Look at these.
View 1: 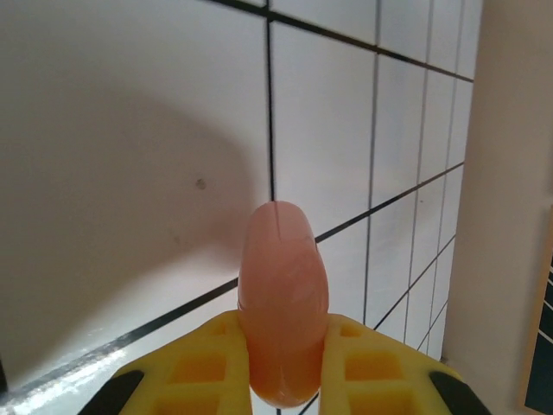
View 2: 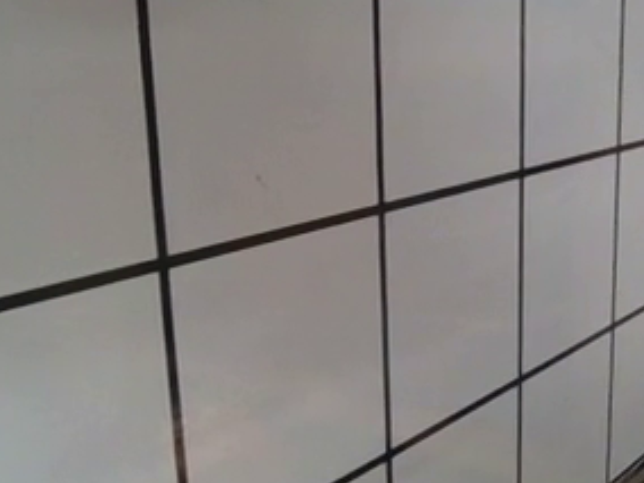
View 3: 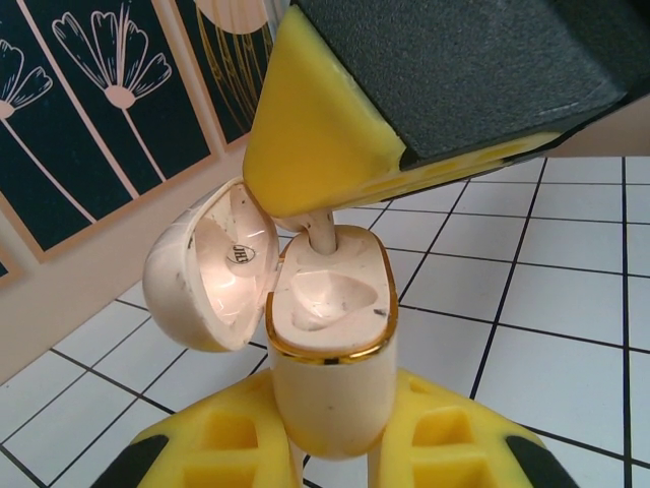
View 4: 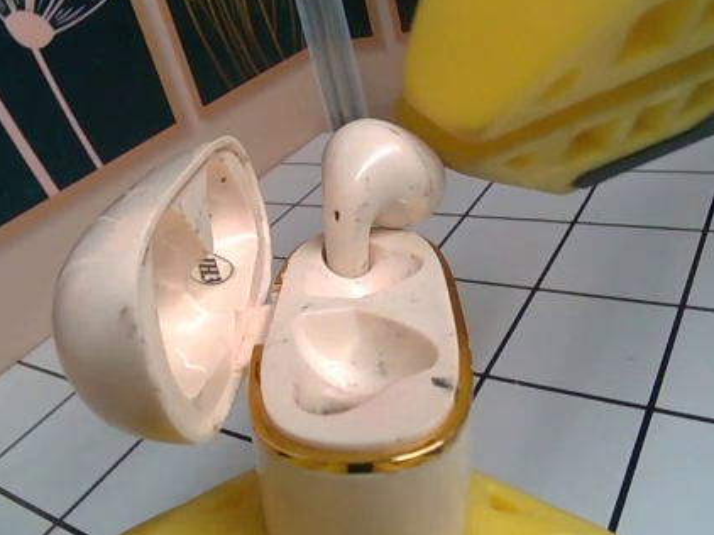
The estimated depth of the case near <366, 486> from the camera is 5.9 cm.
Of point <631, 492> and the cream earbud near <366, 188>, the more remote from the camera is point <631, 492>.
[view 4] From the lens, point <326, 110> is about 93.0 cm away.
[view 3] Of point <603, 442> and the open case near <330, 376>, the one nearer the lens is the open case near <330, 376>.
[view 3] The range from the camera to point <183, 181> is 66.5 cm.
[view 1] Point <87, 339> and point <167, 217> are 4.0 cm apart.
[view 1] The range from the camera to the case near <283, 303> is 7.1 cm.
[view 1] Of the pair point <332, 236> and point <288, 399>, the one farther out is point <332, 236>.
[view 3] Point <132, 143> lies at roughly 58.5 cm from the camera.
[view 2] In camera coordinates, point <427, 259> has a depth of 36.0 cm.
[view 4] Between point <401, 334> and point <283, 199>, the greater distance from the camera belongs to point <283, 199>.
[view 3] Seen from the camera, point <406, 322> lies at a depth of 40.8 cm.
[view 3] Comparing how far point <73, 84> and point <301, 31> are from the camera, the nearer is point <301, 31>.
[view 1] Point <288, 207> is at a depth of 10.8 cm.
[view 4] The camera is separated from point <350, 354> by 7.5 cm.
